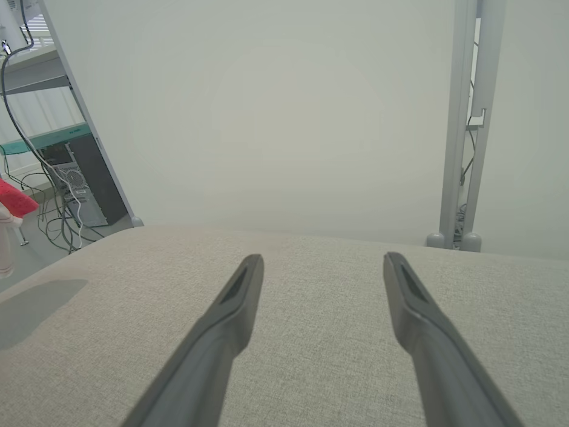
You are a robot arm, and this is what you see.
- Say the depth of the spot at pixel <376, 36>. [cm]
- 55.0 cm.
- I want to know how far the spot at pixel <322, 342> is from the camera. [cm]
- 26.2 cm.
- Please determine how far apart the spot at pixel <196, 149> and the spot at pixel <376, 36> are. [cm]
- 51.3 cm.
- distance from the spot at pixel <146, 85> to the spot at pixel <106, 320>, in cm?
- 64.7 cm.
